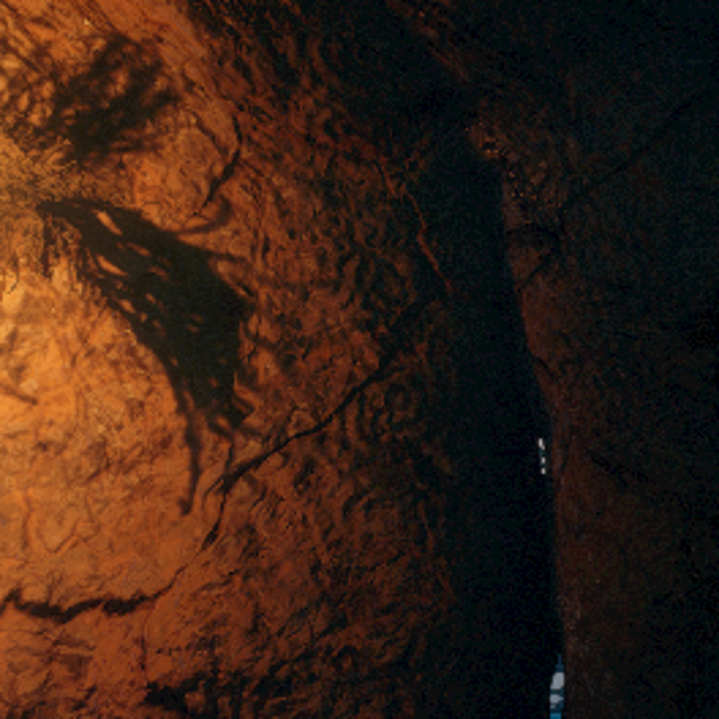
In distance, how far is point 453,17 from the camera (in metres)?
4.32

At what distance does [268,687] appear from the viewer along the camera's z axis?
411cm

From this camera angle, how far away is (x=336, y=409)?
4971mm

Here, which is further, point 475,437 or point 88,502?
point 88,502

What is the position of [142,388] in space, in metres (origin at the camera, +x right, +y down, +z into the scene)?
(-1.41, 0.20, 5.85)

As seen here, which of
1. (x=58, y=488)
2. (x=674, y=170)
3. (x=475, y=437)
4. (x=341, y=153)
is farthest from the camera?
(x=58, y=488)

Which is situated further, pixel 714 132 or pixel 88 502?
pixel 88 502

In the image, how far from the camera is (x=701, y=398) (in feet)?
13.0

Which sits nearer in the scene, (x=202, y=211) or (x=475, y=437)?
(x=475, y=437)

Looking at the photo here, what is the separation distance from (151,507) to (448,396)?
2.06m

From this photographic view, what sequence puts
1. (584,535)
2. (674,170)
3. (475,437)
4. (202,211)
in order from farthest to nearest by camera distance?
(202,211)
(475,437)
(674,170)
(584,535)

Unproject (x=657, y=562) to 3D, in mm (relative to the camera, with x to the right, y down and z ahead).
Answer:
(1316, 891, 3715)

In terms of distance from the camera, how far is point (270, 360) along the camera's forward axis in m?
5.28

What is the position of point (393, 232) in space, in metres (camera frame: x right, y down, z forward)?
(0.22, -0.74, 5.14)

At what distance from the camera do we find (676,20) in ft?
14.3

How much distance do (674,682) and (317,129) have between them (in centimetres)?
339

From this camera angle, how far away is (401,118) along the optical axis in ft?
16.3

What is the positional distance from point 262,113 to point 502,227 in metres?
1.51

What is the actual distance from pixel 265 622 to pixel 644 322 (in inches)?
95.1

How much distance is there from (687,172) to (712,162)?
127mm

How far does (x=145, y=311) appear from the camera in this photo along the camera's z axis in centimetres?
583

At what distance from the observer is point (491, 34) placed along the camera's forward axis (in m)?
4.37

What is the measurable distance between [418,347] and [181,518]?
1.78m
